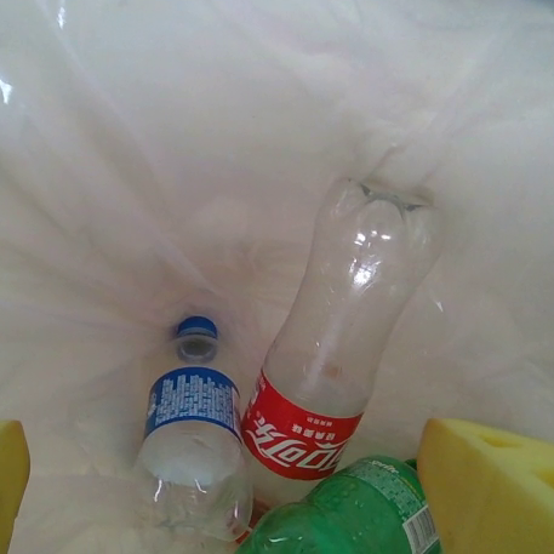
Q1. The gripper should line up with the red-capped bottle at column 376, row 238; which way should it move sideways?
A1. Right.

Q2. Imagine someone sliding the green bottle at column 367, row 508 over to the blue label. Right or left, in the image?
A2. Left.

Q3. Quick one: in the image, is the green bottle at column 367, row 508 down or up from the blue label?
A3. Down.

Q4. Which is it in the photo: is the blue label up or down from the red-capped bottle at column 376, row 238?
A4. Down.

